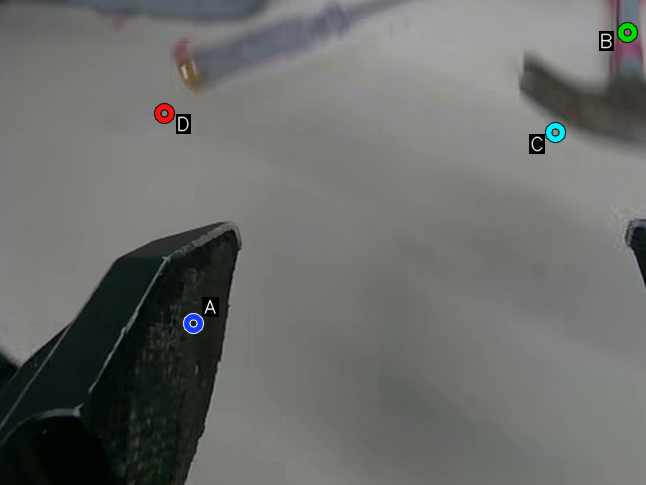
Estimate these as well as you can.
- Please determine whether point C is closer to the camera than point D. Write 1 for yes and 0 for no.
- 1
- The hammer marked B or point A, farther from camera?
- The hammer marked B
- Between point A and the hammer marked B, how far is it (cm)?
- Roughly 20.1 centimetres
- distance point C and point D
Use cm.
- Roughly 14.2 centimetres
